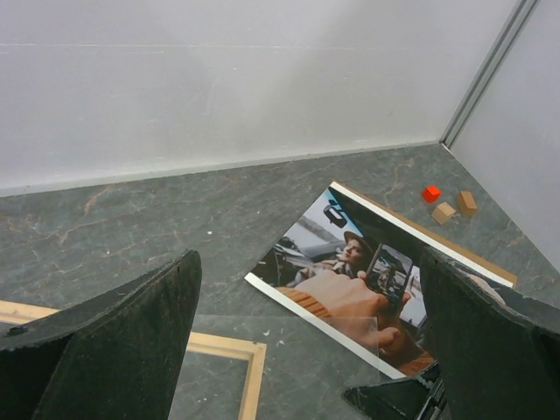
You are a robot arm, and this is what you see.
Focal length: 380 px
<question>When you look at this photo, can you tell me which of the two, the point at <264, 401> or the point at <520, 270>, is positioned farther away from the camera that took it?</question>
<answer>the point at <520, 270></answer>
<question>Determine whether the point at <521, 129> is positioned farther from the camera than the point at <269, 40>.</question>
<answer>yes</answer>
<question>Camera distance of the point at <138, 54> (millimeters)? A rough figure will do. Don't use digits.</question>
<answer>five hundred eighty-nine millimetres</answer>
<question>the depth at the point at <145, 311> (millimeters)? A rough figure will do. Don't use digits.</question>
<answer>one hundred three millimetres</answer>
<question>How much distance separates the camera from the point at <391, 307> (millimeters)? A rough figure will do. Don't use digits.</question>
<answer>six hundred two millimetres</answer>
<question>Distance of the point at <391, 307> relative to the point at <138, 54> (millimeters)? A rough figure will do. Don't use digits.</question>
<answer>five hundred fifty-seven millimetres</answer>
